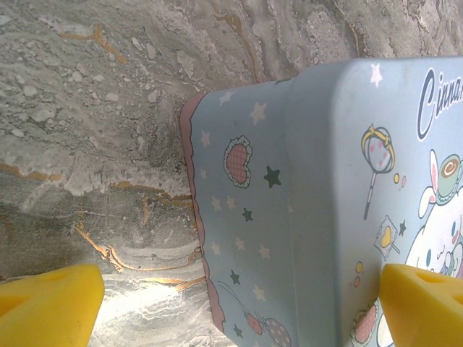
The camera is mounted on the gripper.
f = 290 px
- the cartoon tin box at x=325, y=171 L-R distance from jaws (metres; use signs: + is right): 0.02
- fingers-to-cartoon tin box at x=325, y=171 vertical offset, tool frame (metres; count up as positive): 0.04
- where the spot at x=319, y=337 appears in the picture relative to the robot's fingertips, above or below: below
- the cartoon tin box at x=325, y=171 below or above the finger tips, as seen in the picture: above
